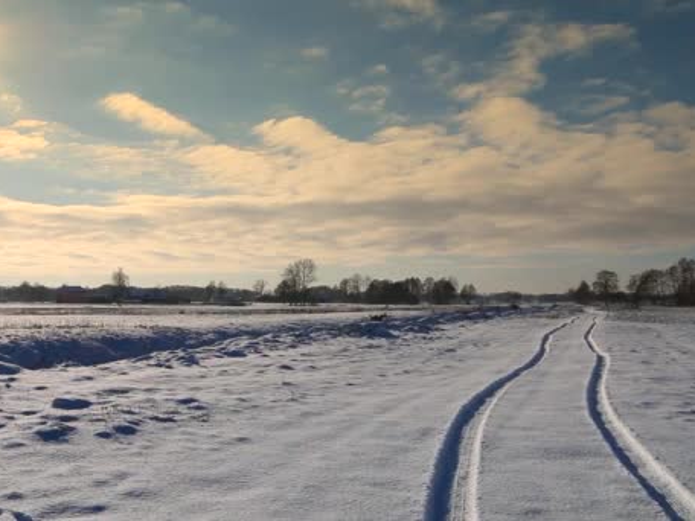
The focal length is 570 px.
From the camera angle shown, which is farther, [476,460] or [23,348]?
[23,348]

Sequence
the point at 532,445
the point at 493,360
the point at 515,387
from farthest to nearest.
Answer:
1. the point at 493,360
2. the point at 515,387
3. the point at 532,445

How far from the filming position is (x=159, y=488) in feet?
20.2

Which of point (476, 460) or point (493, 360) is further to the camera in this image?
point (493, 360)

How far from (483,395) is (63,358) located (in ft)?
52.2

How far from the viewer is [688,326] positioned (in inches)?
1784

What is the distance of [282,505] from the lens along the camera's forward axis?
5710mm

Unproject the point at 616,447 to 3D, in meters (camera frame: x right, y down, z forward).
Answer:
(3.69, 2.58, 8.04)

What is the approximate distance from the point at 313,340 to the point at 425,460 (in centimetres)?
2028

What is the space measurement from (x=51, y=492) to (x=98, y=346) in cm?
1797

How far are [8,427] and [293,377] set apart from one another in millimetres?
7715

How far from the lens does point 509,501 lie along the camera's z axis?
580 cm

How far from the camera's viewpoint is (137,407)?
33.6ft

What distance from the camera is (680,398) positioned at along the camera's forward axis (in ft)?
39.9

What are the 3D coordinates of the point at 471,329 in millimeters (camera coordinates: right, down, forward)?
(8289, 4683, 38593)

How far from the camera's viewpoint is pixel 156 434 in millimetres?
8541

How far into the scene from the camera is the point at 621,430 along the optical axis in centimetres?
909

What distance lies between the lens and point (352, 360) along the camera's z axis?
19875mm

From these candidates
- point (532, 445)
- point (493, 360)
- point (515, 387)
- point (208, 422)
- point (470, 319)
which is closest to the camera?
point (532, 445)

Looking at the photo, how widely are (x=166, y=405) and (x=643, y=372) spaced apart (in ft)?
43.0

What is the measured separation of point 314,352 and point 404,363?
4.13 meters

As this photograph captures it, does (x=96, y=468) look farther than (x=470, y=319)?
No

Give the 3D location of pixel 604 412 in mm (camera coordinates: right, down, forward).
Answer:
(4633, 2754, 10559)
